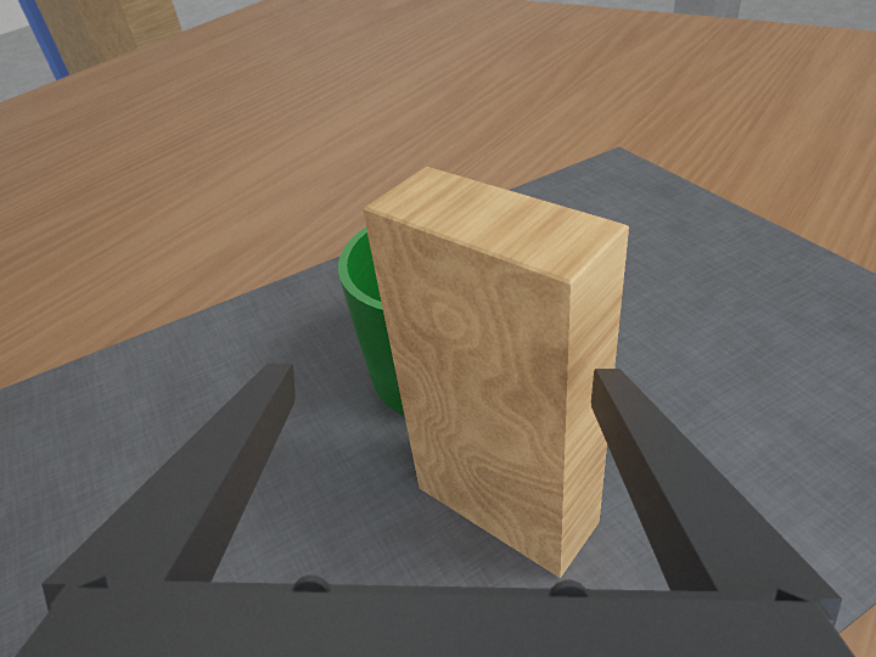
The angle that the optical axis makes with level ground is 41°.
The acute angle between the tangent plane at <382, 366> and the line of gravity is 3°.
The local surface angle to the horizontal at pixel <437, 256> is 90°.
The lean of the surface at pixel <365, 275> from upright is 2°.
